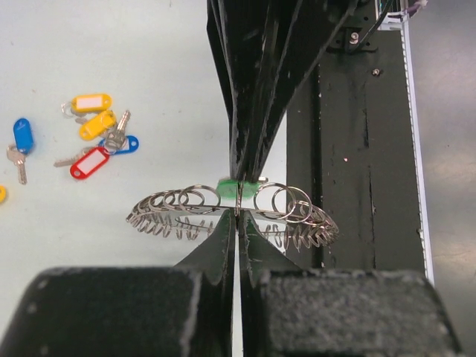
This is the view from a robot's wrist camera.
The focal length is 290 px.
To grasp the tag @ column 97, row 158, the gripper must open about 0.8 in.
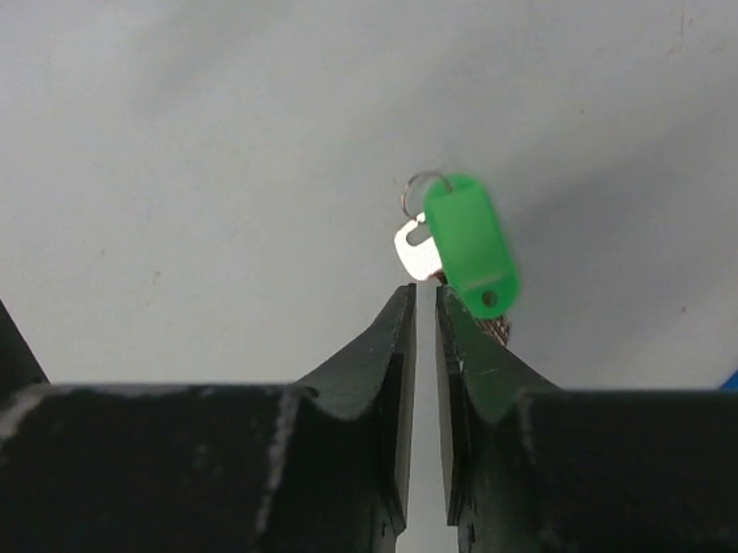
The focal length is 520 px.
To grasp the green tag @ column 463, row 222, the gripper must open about 0.9 in.
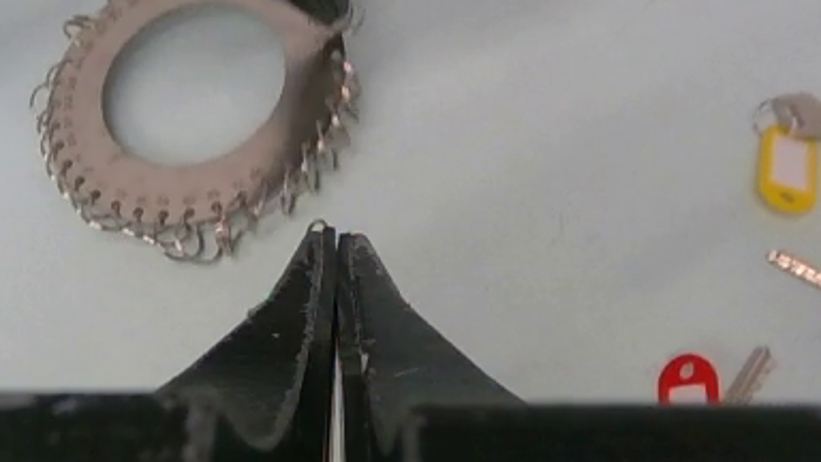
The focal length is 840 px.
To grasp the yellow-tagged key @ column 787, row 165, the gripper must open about 0.9 in.
